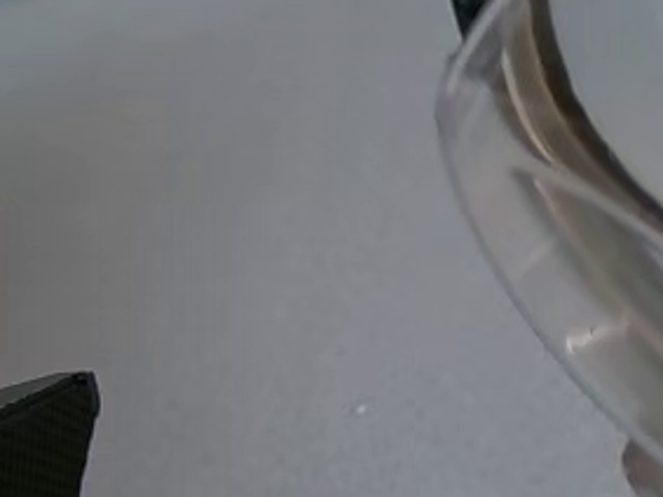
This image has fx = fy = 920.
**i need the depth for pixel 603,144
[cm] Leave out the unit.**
38.6

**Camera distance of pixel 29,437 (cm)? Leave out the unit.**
9.1

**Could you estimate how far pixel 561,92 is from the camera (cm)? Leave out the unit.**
38.4

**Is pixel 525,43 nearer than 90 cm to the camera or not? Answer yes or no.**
yes

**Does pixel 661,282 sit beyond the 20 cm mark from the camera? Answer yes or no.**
yes

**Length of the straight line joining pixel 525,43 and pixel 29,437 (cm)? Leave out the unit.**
31.6

